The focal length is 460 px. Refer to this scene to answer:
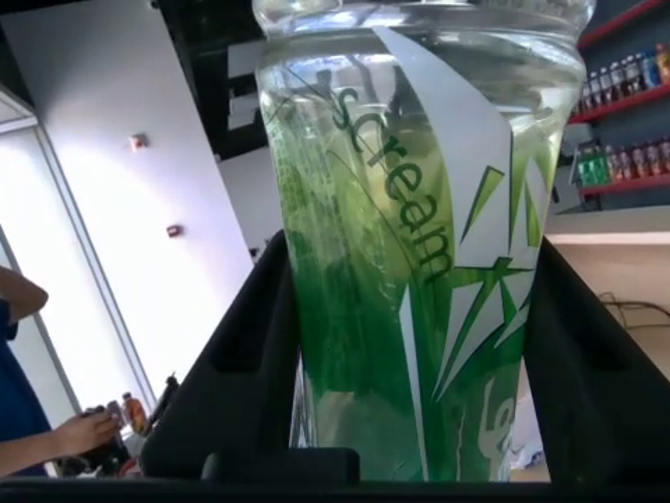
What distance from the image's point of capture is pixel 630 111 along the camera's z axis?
7.530 ft

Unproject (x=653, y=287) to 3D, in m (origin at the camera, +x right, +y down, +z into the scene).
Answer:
(0.546, 0.061, 0.735)

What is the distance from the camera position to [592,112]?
2.32m

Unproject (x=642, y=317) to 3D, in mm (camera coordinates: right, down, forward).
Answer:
(516, 111, 722)

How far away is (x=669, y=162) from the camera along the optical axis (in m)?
2.00

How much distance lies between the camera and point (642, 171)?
2.12m

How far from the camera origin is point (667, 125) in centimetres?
214.6

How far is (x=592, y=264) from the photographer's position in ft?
2.81

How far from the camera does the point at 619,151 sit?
2.19m

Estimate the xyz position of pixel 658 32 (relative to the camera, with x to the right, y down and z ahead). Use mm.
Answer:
(1597, -1081, 2122)

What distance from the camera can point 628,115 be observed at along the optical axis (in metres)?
2.31

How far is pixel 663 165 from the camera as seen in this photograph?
6.653ft
